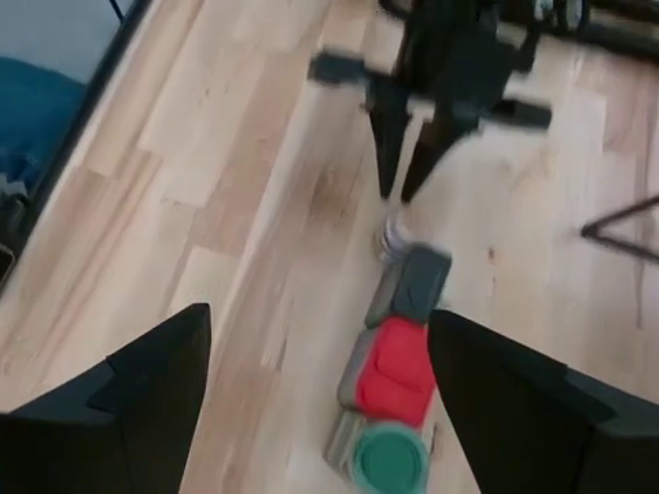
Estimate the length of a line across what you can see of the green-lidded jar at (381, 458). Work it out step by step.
True size ≈ 4.3 cm
Edges: (353, 458), (427, 458)
Size in pixels = 427 − 353 = 74 px
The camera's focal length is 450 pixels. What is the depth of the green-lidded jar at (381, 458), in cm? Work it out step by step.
Distance = focal length × true size / size in pixels = 450 × 4.3 / 74 = 26.1 cm
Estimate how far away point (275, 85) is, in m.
0.451
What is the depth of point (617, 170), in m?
0.439
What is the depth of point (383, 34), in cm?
47.6
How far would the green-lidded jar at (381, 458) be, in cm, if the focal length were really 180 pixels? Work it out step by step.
Distance = focal length × true size / size in pixels = 180 × 4.3 / 74 = 10.5 cm
